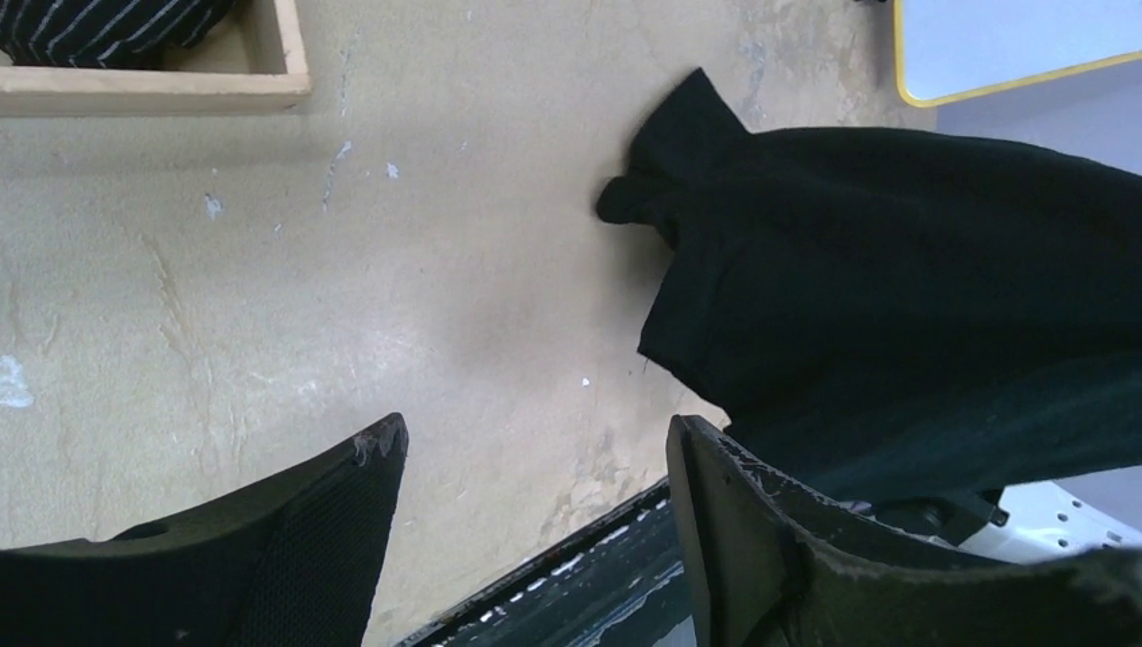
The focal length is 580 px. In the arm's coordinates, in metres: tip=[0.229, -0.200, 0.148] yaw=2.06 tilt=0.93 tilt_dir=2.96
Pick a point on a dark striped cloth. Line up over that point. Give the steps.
Dark striped cloth: at (116, 34)
Where the gripper would land: (354, 346)
Offset right in the image ≈ -0.076 m
Offset up in the image ≈ 0.099 m
Image right, in the arm's axes = (cos(yaw), sin(yaw)) = (cos(2.06), sin(2.06)) = (-0.470, 0.883)
Image up, in the arm's axes = (-sin(yaw), cos(yaw)) = (-0.883, -0.470)
Move = offset right * image right + offset up * image up = -0.076 * (-0.470, 0.883) + 0.099 * (-0.883, -0.470) = (-0.052, -0.114) m
New position = tip + move = (0.229, -0.200) + (-0.052, -0.114) = (0.177, -0.314) m
Length of the move = sqrt((-0.052)^2 + (-0.114)^2) = 0.125 m
Lined up already (within 0.02 m)? 0.125 >= 0.02, so no
